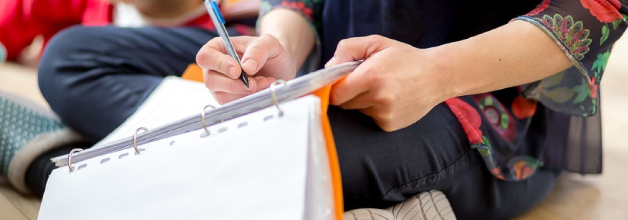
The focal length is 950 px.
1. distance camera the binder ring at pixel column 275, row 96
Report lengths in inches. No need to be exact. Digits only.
36
